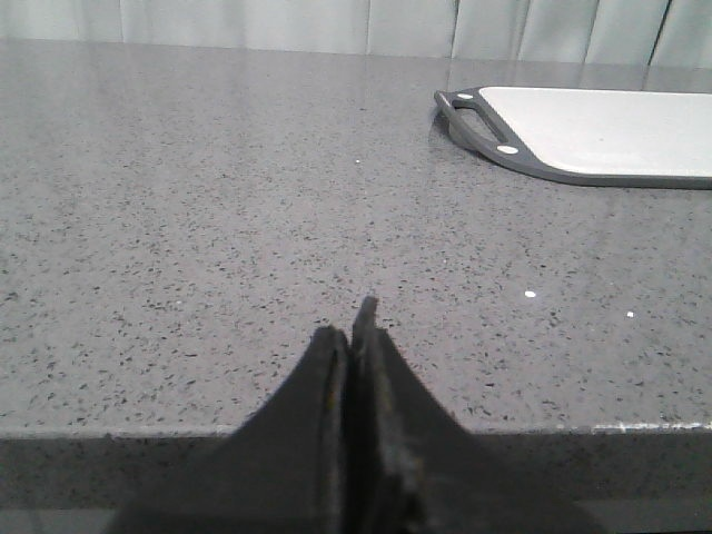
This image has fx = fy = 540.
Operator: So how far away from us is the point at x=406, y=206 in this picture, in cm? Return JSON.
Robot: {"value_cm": 33.2}
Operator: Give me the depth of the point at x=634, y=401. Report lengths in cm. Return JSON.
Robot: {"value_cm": 19.9}
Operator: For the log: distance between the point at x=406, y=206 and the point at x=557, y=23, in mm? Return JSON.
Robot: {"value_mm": 543}
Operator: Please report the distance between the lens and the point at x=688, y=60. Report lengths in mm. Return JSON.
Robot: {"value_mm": 771}
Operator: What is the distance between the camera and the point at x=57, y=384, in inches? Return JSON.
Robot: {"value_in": 7.6}
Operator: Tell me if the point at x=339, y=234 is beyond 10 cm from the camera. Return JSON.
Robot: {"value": true}
